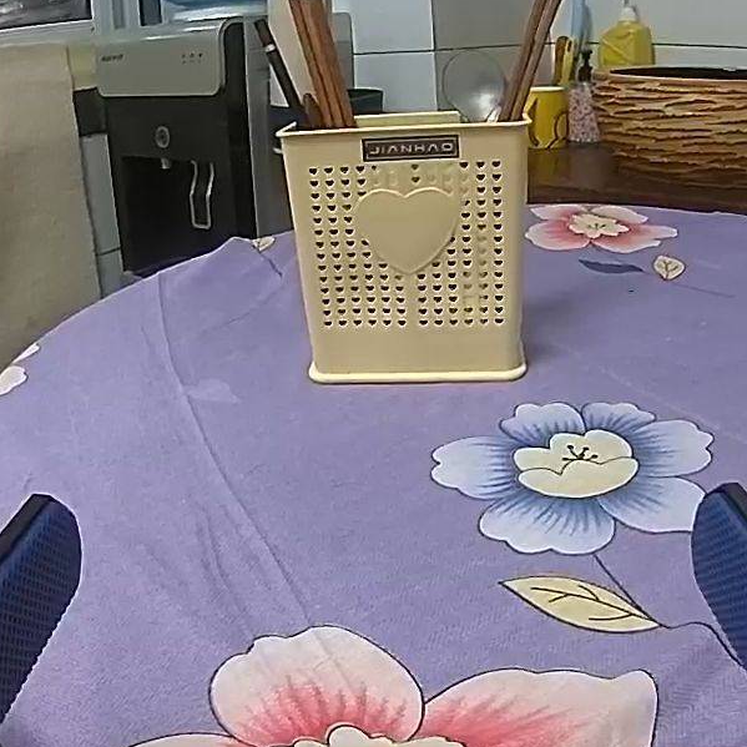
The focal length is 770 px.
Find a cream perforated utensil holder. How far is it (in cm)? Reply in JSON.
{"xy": [405, 205], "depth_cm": 42.6}
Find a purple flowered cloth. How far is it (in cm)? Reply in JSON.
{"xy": [392, 705], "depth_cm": 22.4}
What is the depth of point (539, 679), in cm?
22.8
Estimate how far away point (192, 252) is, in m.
1.203
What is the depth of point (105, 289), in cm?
128.4
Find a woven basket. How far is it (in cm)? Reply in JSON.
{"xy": [717, 125], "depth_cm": 88.3}
